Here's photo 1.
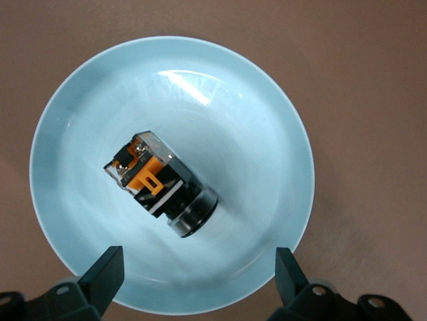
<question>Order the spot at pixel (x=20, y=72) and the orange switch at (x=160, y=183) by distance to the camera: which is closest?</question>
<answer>The orange switch at (x=160, y=183)</answer>
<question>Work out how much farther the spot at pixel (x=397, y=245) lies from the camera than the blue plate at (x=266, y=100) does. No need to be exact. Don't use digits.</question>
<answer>One inch</answer>
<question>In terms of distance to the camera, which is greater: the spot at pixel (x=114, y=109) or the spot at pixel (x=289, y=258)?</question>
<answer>The spot at pixel (x=114, y=109)</answer>
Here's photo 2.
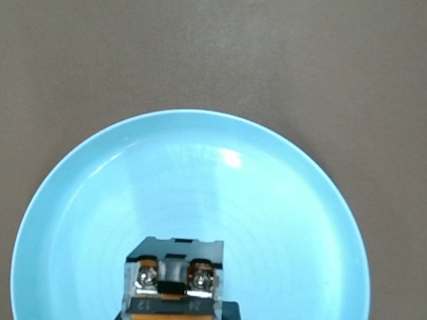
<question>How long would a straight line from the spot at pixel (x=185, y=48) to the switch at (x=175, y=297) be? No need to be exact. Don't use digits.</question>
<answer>Six inches</answer>
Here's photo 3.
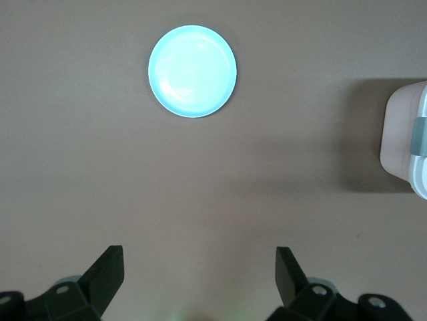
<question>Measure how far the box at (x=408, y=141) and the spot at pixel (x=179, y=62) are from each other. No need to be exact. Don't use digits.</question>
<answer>Nineteen inches</answer>
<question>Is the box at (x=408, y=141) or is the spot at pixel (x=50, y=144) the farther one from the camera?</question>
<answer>The spot at pixel (x=50, y=144)</answer>
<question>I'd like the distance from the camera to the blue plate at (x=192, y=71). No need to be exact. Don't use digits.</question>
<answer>Twenty-two inches</answer>
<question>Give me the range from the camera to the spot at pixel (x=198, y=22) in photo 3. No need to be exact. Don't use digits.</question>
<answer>Twenty-one inches</answer>
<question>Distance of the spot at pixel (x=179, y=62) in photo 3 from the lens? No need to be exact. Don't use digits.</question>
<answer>Twenty-two inches</answer>
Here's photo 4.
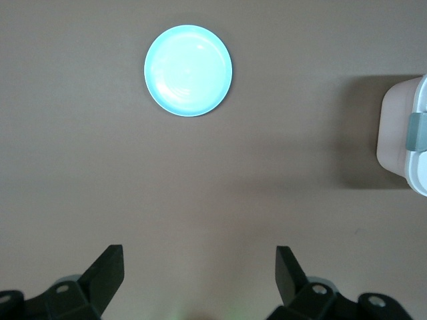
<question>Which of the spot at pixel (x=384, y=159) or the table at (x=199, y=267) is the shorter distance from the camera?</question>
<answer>The spot at pixel (x=384, y=159)</answer>
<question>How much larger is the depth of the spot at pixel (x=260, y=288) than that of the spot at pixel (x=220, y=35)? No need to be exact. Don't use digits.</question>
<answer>Four inches</answer>
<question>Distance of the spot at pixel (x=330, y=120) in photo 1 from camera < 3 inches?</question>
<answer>No</answer>
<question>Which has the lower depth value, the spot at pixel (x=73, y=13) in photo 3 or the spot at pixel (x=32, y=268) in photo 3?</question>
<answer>The spot at pixel (x=73, y=13) in photo 3</answer>
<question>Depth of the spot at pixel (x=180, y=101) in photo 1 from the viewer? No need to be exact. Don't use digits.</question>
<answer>Seven inches</answer>
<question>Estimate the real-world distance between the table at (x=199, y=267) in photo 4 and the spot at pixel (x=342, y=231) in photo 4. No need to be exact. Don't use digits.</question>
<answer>Fourteen inches</answer>
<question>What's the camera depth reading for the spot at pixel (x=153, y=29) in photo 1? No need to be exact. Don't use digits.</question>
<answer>Seven inches</answer>
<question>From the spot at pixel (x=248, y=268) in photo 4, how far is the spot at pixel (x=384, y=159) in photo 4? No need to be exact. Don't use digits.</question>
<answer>Sixteen inches</answer>
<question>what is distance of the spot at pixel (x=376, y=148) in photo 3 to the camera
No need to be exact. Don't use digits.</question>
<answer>Twenty-three inches</answer>
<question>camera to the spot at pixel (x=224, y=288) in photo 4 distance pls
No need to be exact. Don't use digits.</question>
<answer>Twenty-six inches</answer>
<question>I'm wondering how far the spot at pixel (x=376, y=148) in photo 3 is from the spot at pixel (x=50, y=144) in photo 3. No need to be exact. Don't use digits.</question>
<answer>Thirty inches</answer>
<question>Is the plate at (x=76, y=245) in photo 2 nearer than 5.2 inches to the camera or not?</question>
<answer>No</answer>
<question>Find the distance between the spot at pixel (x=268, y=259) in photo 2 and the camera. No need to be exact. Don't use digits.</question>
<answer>Nine inches</answer>
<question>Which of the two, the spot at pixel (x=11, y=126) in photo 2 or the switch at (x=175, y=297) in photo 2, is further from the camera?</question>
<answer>The spot at pixel (x=11, y=126) in photo 2</answer>
